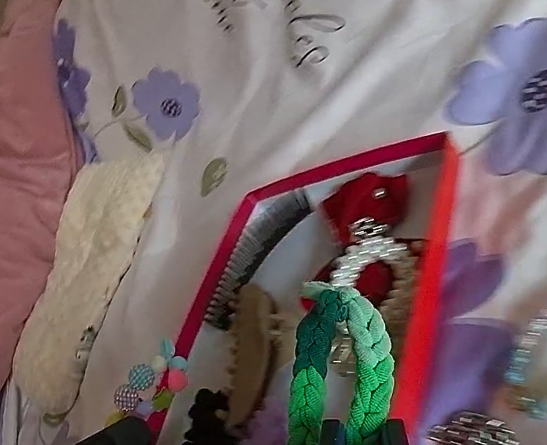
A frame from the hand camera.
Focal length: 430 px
point (370,387) z-depth - 11.5 centimetres
point (62,287) range from camera - 65.3 centimetres
point (337,181) depth - 35.2 centimetres
camera-to-point (486,47) distance - 30.7 centimetres
